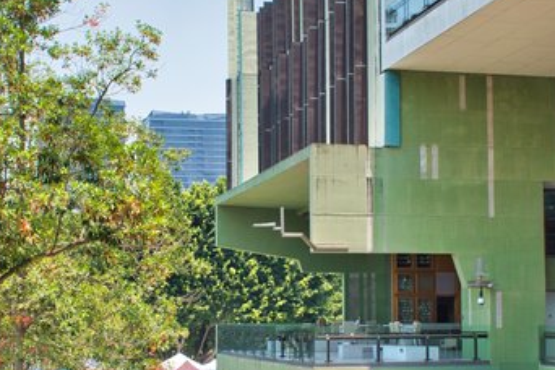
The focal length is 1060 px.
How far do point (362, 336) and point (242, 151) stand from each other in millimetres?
21305

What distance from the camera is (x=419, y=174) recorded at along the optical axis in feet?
103

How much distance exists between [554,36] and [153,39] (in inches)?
551

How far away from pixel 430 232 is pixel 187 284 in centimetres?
3512

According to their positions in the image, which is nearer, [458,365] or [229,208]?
[458,365]

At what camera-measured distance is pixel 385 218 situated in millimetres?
30865

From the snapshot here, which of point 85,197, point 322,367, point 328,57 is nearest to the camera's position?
point 85,197

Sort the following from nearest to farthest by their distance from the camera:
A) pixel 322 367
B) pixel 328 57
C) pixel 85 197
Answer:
pixel 85 197 < pixel 322 367 < pixel 328 57

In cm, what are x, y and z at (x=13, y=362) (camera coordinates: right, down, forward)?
(-502, 338, 1985)

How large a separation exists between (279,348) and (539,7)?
13560 millimetres

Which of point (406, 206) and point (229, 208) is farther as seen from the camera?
point (229, 208)

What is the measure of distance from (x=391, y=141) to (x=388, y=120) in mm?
628

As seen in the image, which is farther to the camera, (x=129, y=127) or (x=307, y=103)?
(x=307, y=103)

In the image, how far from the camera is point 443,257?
37696mm

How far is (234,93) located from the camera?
2060 inches

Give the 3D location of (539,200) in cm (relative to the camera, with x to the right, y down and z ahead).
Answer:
(794, 48, 3222)

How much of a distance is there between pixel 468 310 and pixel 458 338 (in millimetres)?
1088

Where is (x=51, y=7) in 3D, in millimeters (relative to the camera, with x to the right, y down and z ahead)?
(-3871, -3025, 18292)

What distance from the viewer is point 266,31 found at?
4658 centimetres

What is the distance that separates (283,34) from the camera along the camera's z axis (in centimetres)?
4408

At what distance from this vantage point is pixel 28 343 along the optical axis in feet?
63.6

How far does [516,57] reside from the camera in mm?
30014

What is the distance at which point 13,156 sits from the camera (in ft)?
51.9
